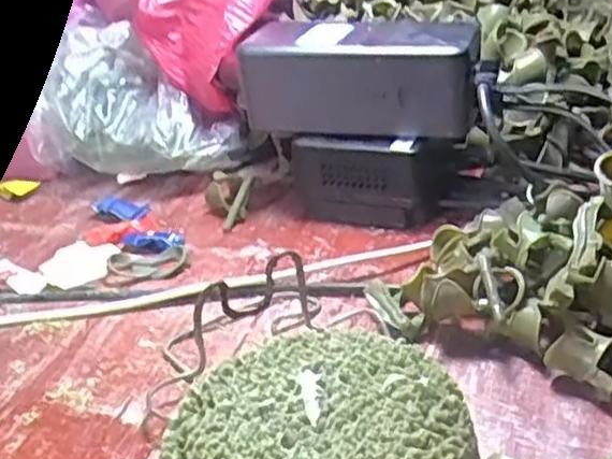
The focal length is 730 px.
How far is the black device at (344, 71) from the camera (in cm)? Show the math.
Edge pixels: (239, 74), (474, 80)
Physical span ≈ 13.1 cm
Span in pixels = √((474 - 239)² + (80 - 74)²) = 235 px
Depth = focal length · physical span / span in pixels = 730 · 13.1 / 235 = 40.7 cm
